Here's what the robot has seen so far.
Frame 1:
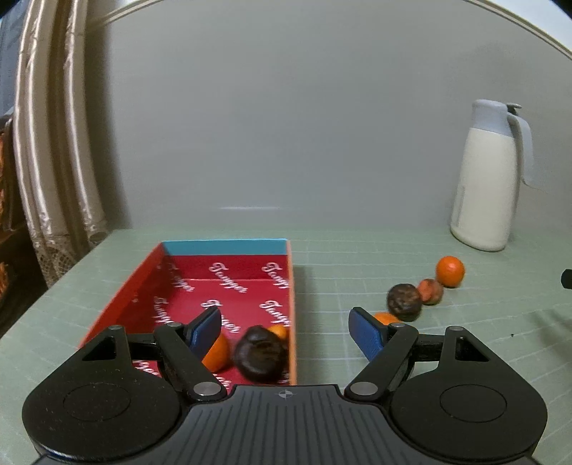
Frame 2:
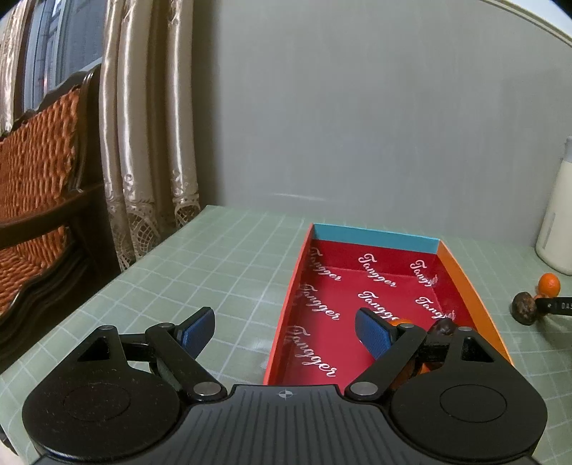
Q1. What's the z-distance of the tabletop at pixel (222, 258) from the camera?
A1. 35.2cm

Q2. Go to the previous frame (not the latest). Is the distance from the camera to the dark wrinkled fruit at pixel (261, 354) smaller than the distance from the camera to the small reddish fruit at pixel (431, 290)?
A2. Yes

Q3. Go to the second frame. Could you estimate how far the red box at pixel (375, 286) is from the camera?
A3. 29.6cm

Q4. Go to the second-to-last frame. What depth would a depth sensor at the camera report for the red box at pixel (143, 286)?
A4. 26.5cm

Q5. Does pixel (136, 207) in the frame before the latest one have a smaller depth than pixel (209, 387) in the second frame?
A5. No

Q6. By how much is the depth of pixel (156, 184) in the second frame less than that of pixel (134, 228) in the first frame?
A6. 7.7cm

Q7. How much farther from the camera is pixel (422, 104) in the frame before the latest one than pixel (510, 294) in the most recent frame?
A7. 13.3cm

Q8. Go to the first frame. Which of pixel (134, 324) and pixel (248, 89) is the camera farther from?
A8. Pixel (248, 89)

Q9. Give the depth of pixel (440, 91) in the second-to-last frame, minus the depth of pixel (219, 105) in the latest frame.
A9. -12.3cm

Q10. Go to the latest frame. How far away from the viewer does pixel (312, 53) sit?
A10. 41.4cm

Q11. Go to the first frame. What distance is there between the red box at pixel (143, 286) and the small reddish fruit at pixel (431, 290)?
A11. 32.5cm

